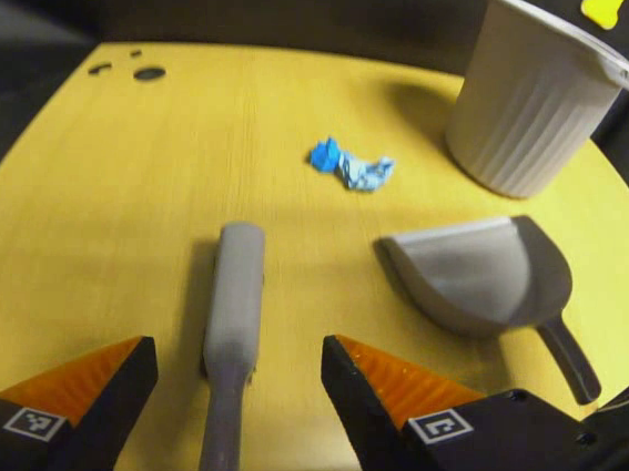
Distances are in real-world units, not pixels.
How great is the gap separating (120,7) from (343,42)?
0.404 metres

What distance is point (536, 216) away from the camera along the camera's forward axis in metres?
0.444

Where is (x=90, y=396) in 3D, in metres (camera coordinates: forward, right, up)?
(0.091, -0.070, -0.066)

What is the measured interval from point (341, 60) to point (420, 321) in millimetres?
573

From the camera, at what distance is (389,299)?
318 mm

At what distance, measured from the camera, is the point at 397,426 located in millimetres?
94

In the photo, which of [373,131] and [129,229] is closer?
[129,229]

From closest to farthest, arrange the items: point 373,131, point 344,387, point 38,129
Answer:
1. point 344,387
2. point 38,129
3. point 373,131

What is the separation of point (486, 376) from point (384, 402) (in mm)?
240

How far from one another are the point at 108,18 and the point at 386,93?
51.2cm

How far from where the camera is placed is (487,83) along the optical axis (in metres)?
0.368

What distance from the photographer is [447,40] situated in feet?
1.802

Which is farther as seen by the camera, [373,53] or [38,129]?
[373,53]

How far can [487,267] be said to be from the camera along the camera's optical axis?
0.343 m

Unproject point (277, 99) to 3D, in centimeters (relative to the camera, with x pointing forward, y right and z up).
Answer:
(48.1, -4.8, 22.5)

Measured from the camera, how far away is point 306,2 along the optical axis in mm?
466

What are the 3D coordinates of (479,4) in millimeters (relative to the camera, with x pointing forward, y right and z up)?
(460, 330, 437)

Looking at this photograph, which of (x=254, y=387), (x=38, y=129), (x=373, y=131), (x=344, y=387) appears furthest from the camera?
(x=373, y=131)

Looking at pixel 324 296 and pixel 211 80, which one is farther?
pixel 211 80

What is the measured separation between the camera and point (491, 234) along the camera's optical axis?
0.378 meters

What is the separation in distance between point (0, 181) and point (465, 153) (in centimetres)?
59.1

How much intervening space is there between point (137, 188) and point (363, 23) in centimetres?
49.7

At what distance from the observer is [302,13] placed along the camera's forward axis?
1.596 feet
